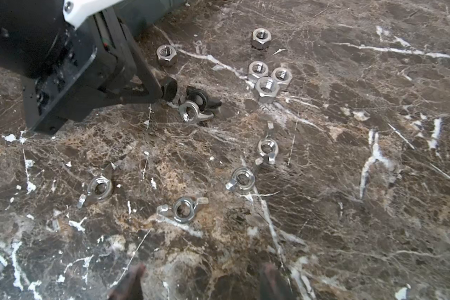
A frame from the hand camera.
[request] From what the wrist cam shows, up or down to be dead-on the silver nut located at [265, 90]?
[reply] Up
[request] how much further forward from the gripper tips to the silver nut located at [265, 90]
I need it in centimeters.
[reply] 19.0 centimetres
[request] What's the lateral misalignment of the silver nut located at [265, 90] relative to the jaws, in centimeters?
[reply] 6.8 centimetres right
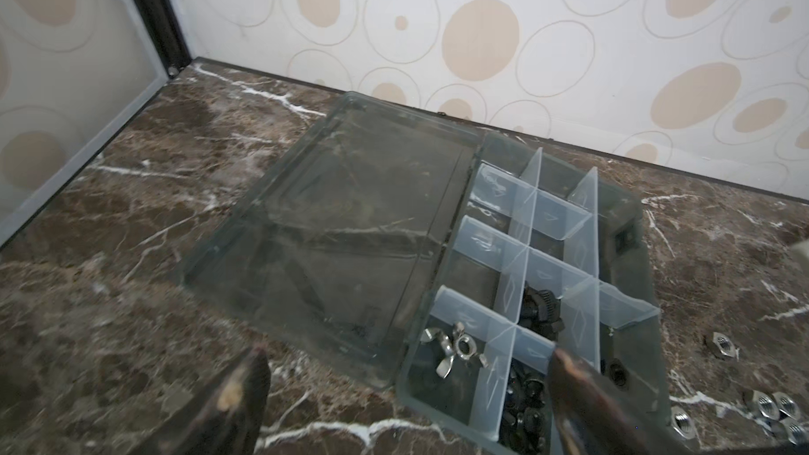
[request] From what the wrist cam shows, up or down to be dead-on the silver nut located at [680, 419]?
[reply] Down
[request] how much further forward from the gripper tips to the lid
I need it in centimeters.
[reply] 16.9 centimetres
[request] What's the lateral misalignment of the silver nut located at [680, 419] relative to the jaws, in centimeters?
[reply] 24.1 centimetres right
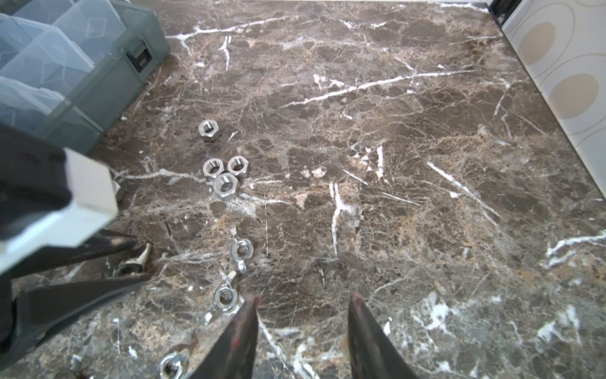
[request] From what the wrist cam shows, up or down to be dead-on the silver nut located at [209, 129]?
[reply] Up
[request] how much further forward from the gripper tips to the silver nut located at [209, 129]
I need it in centimeters.
[reply] 19.1 centimetres
[request] What's the lateral misalignment of the silver nut located at [209, 129] relative to the jaws, in centimeters?
[reply] 11.2 centimetres left
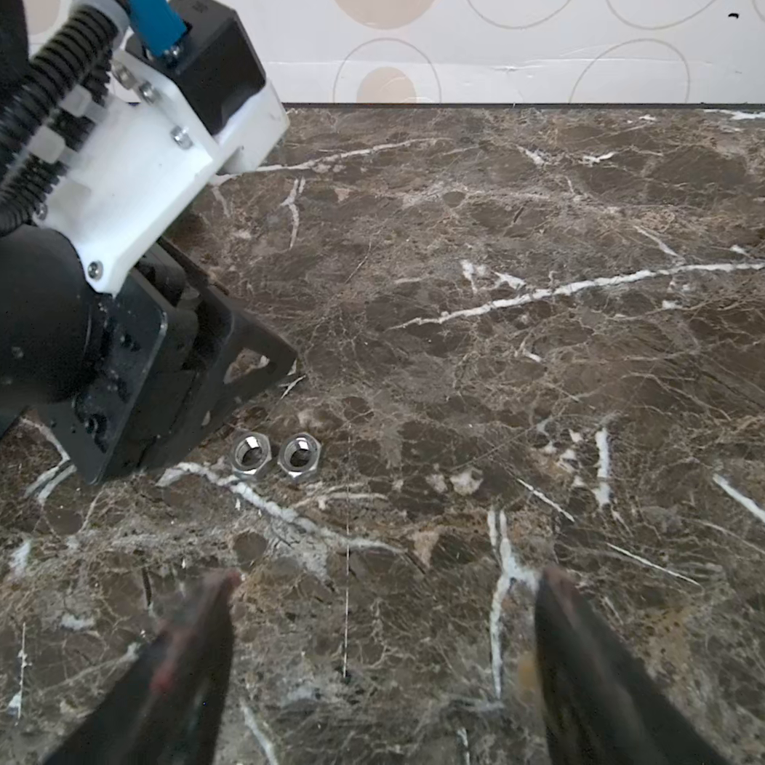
[request] how much further forward from the gripper tips to the silver nut located at [249, 454]
I need it in centimeters.
[reply] 14.3 centimetres
[request] What's the lateral misalignment of the silver nut located at [249, 454] relative to the jaws, in centimeters?
[reply] 7.2 centimetres left
